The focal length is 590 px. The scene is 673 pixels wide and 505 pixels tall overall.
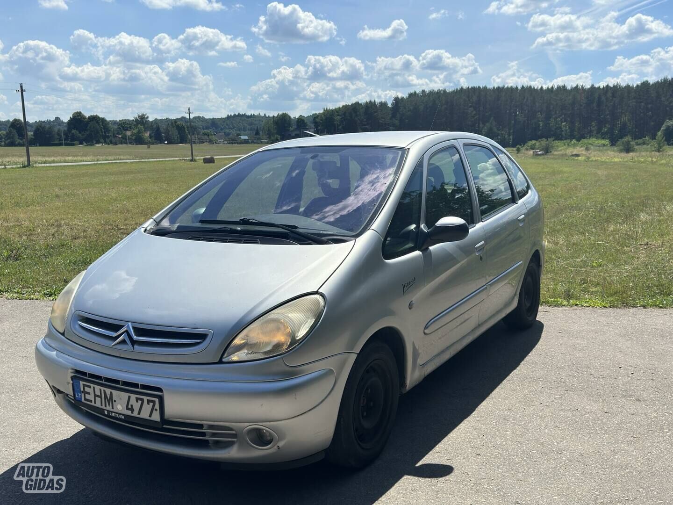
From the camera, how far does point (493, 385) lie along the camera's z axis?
4.12m

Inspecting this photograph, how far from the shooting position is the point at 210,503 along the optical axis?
8.87ft

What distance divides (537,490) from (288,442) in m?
1.23

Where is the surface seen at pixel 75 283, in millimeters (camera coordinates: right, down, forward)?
(-1440, 171, 3234)

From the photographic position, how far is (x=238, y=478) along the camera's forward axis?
294 centimetres

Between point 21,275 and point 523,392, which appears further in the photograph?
point 21,275

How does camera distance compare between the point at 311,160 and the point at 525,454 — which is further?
the point at 311,160

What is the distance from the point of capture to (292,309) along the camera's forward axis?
103 inches

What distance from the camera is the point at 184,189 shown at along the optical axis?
2642 centimetres

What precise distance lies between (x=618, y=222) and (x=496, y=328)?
9018 millimetres

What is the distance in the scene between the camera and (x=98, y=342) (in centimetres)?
270

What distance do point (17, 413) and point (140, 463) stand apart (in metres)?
1.15

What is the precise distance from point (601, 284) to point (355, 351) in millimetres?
5228

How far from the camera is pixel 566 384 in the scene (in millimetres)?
4137

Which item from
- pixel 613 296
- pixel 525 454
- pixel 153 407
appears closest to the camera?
pixel 153 407

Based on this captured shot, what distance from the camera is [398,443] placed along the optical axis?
328 centimetres

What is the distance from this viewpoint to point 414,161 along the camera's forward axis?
3.65 metres

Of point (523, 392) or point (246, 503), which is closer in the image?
point (246, 503)

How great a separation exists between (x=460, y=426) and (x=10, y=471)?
245cm

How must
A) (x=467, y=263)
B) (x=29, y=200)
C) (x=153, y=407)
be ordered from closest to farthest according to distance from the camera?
1. (x=153, y=407)
2. (x=467, y=263)
3. (x=29, y=200)

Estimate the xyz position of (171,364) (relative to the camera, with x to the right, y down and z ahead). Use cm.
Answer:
(-71, 48, 252)

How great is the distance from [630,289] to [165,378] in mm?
5872

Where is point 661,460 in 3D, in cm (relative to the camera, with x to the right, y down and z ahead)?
(170, 109, 307)
